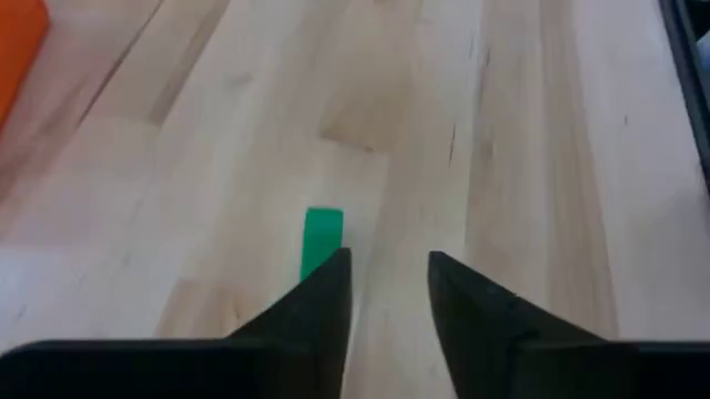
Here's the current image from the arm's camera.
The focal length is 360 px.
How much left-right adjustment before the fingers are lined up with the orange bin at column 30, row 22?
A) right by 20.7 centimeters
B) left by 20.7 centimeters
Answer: B
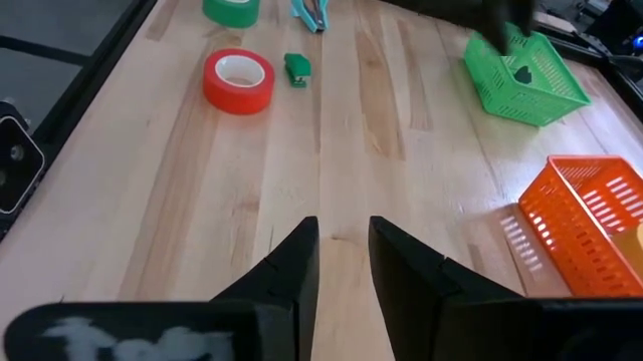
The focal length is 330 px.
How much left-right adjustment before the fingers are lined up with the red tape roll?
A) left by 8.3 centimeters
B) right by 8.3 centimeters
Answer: A
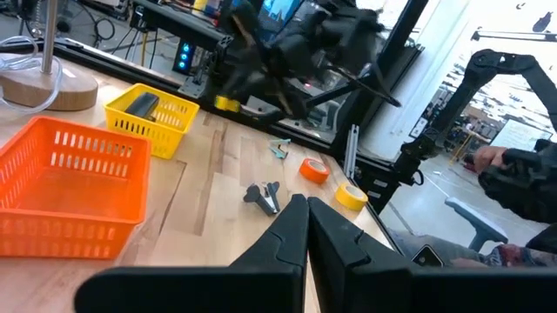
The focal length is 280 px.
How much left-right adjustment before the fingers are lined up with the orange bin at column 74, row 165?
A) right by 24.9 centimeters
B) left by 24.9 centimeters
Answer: B
